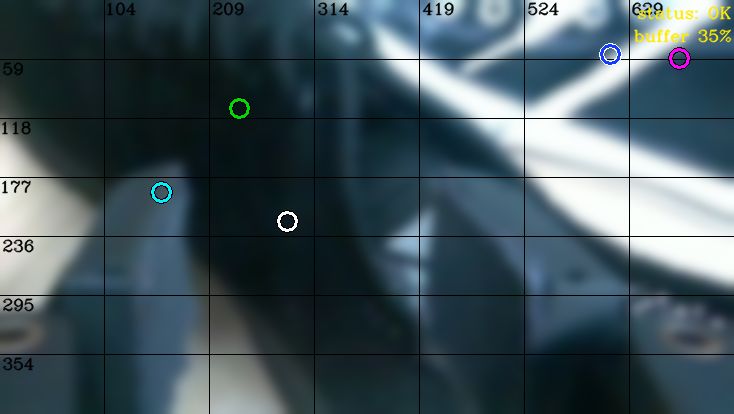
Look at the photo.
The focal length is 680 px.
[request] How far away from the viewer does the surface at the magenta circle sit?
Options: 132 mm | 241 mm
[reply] 241 mm
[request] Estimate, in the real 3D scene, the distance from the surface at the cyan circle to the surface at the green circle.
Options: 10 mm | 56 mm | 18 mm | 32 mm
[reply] 56 mm
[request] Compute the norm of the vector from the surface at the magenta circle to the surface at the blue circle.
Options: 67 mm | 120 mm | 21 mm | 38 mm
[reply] 21 mm
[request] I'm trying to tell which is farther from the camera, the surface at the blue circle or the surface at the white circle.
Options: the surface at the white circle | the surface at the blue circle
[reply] the surface at the blue circle
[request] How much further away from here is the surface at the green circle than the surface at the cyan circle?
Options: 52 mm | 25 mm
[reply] 52 mm
